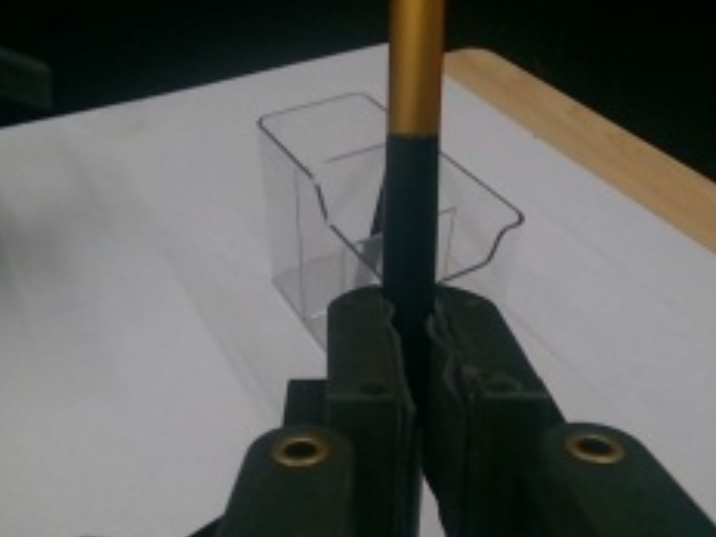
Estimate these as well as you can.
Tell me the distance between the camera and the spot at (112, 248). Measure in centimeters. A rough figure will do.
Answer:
around 41 centimeters
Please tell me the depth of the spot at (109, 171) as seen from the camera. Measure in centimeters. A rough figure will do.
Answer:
around 47 centimeters
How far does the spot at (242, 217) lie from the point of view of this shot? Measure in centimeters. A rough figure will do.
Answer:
around 43 centimeters
